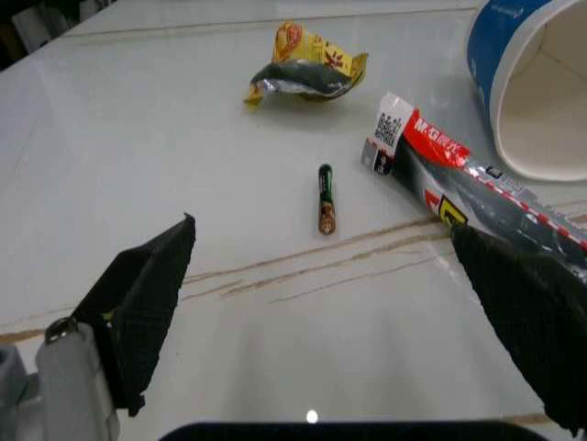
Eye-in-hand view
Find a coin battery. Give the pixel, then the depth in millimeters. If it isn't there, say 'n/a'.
n/a
Where in the image can you see a yellow snack wrapper? If it isn't there, say 'n/a'.
(306, 69)
Where in the image can you see a tipped blue paper cup? If it isn't there, say 'n/a'.
(526, 83)
Does the small battery fall at a range of less than 400 mm from the camera? If it isn't there, say 'n/a'.
yes
